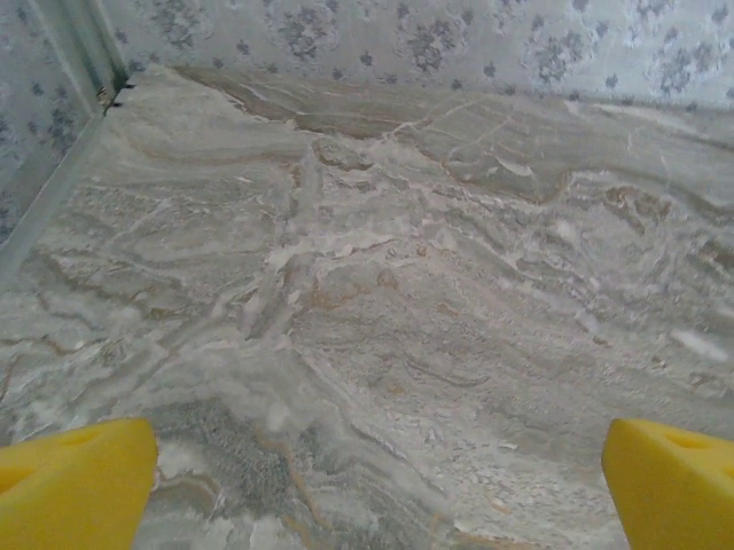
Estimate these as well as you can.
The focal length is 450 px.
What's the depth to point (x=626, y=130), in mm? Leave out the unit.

404

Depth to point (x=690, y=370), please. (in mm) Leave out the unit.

270

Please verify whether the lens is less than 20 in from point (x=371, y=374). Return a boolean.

True

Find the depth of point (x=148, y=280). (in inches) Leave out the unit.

11.3

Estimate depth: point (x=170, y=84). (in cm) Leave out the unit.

40.6

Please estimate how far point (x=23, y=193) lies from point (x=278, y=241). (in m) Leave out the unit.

0.230

